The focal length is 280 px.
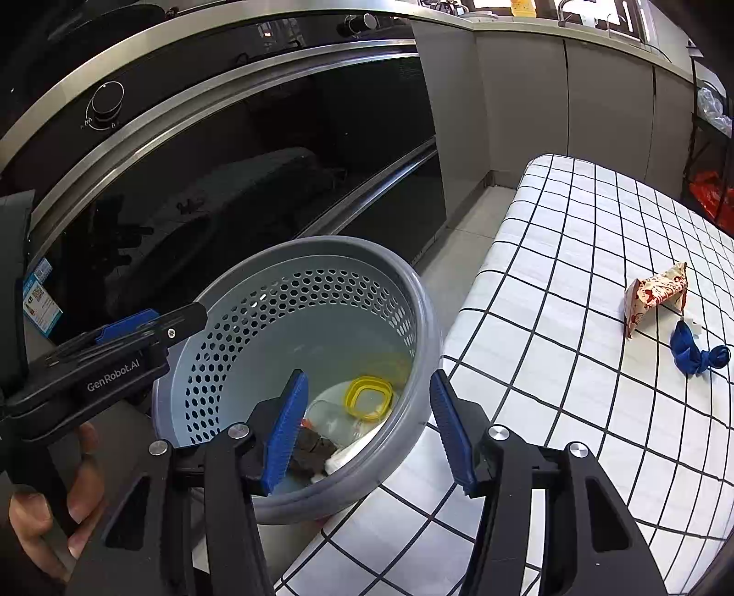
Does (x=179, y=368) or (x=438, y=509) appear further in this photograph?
(x=179, y=368)

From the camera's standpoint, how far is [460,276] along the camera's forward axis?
817 mm

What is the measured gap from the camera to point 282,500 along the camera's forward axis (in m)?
0.126

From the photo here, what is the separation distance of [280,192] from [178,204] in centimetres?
16.2

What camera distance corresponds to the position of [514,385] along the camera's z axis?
0.527 ft

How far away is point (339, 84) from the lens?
14.60 inches

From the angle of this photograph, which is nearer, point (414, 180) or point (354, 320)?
point (354, 320)

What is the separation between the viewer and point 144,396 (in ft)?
0.971

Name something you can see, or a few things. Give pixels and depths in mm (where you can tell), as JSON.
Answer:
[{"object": "bin", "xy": [415, 294], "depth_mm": 201}, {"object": "red-and-white wrapper", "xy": [657, 297]}, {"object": "checked cloth", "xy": [551, 284], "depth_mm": 202}]

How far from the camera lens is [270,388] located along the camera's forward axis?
37.4cm

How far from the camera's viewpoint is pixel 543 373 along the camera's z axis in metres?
0.159

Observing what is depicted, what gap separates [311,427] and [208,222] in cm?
34.2

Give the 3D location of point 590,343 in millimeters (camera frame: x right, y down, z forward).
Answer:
(163, 22, 160)

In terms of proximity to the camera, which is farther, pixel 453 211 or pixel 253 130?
pixel 453 211

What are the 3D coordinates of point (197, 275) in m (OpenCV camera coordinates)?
(-0.235, -0.052, 0.335)

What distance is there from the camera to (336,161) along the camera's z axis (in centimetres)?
44.8

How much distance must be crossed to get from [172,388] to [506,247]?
35.4 centimetres

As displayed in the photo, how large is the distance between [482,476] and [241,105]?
43.7cm
